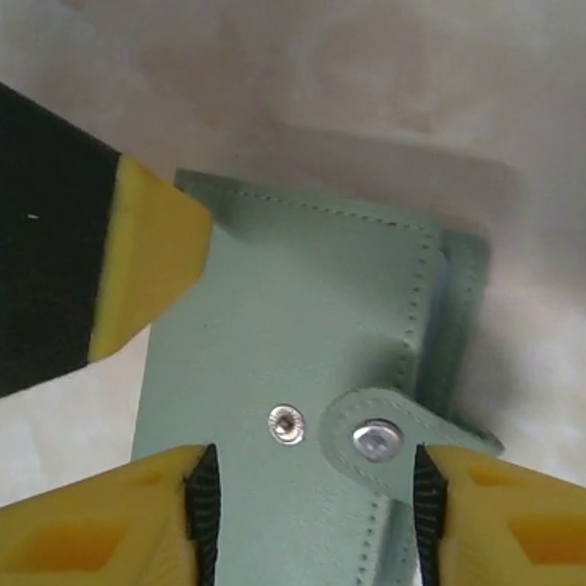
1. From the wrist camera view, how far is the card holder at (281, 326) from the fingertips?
2.0 in
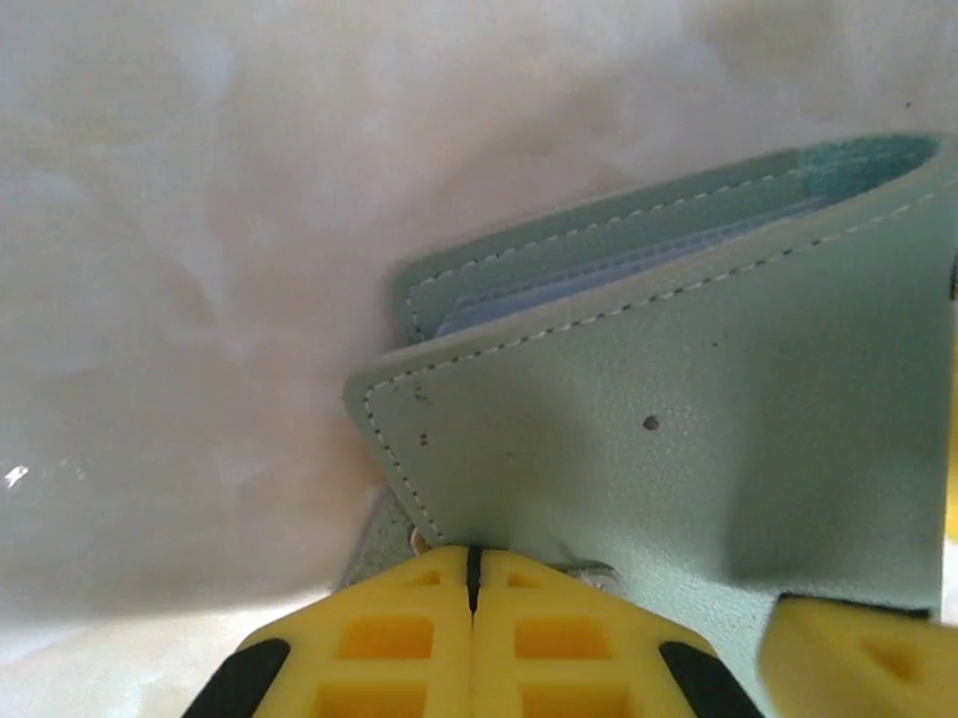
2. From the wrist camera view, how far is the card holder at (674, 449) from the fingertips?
1.5 in
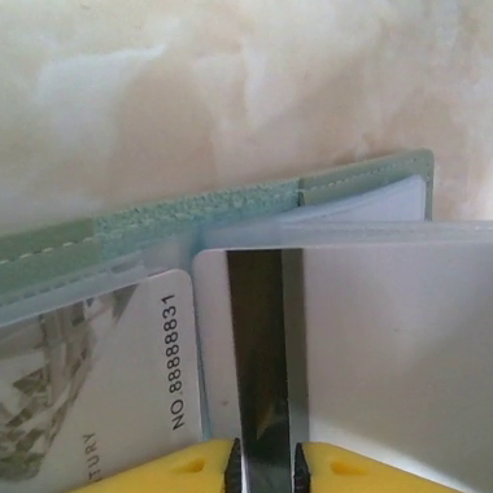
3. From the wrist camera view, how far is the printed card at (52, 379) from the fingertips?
1.7 in
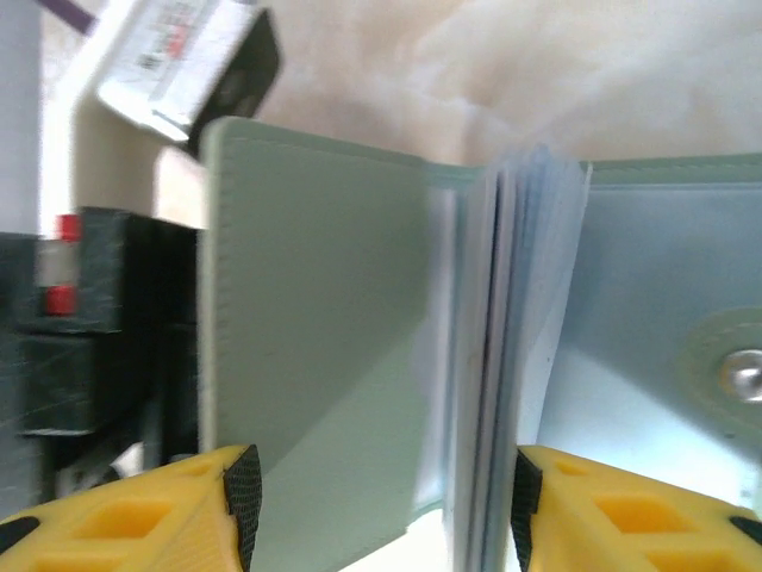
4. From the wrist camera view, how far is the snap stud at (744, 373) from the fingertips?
3.1 in
